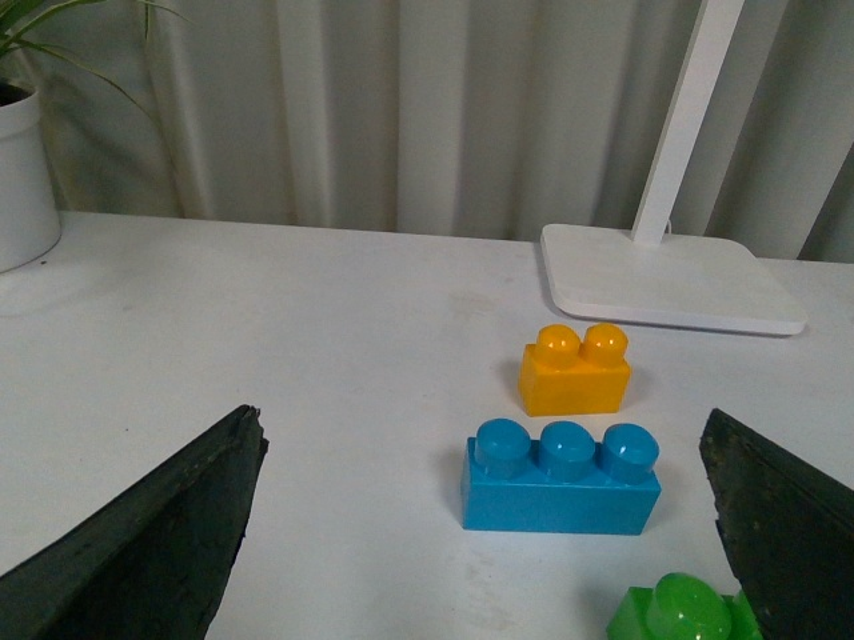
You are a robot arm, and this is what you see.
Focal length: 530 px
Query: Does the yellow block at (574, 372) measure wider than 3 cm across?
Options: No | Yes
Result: Yes
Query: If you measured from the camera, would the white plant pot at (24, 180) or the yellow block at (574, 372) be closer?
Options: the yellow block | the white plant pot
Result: the yellow block
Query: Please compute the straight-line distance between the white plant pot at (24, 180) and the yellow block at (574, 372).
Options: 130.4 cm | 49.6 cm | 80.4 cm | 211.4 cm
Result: 49.6 cm
